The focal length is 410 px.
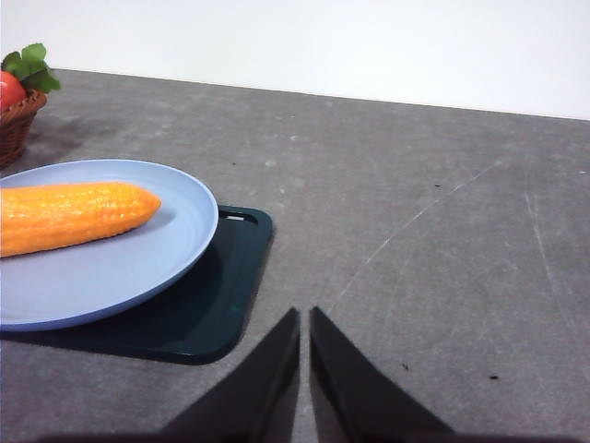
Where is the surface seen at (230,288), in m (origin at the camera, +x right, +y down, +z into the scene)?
(-0.051, 0.048, 0.293)

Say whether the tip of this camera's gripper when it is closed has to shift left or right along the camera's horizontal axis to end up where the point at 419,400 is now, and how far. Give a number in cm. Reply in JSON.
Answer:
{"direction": "right", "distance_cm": 6.5}

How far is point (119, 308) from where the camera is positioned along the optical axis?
0.239 metres

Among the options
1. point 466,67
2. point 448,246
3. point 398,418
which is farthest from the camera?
point 466,67

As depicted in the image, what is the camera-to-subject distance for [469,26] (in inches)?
24.88

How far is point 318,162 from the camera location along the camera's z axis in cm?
48.6

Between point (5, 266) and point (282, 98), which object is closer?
point (5, 266)

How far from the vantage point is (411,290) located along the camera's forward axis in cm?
31.1

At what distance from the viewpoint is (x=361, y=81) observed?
2.271ft

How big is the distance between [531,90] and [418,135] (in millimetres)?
239

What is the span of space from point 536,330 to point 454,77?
50.1 cm

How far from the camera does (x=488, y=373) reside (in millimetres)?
253

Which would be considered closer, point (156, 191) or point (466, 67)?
point (156, 191)

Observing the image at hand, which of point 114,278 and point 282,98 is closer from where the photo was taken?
point 114,278

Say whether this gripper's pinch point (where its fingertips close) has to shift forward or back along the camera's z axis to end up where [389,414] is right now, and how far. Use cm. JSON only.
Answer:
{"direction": "back", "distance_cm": 5.4}

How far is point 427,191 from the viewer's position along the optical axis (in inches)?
17.43

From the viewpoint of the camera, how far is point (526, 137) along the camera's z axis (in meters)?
0.604

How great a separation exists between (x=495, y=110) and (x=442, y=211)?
380 millimetres

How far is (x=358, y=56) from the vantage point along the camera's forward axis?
67.2cm

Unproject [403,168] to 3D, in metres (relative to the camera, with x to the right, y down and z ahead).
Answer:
(0.119, -0.061, 0.489)

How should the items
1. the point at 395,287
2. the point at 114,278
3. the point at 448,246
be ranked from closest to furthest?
the point at 114,278 < the point at 395,287 < the point at 448,246

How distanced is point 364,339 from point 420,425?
0.686 ft

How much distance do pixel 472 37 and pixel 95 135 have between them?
21.92 inches

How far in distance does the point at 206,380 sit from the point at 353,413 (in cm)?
18.8

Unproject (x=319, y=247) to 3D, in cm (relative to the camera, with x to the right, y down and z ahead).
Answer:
(1.4, 2.3, 34.8)

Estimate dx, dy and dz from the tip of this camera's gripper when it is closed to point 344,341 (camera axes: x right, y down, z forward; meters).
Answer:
(0.009, -0.001, -0.026)

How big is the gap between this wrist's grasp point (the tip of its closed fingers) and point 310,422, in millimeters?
126
